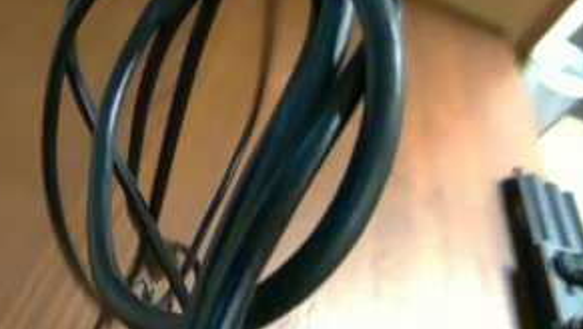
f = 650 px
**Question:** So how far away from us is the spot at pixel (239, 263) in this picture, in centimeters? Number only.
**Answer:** 8

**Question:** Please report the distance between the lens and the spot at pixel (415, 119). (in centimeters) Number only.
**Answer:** 66

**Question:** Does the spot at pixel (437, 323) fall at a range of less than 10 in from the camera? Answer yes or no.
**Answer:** No.

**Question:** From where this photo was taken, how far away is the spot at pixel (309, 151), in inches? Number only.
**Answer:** 3

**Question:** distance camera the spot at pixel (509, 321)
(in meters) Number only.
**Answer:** 0.52

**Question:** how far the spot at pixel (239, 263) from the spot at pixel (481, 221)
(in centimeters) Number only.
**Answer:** 54

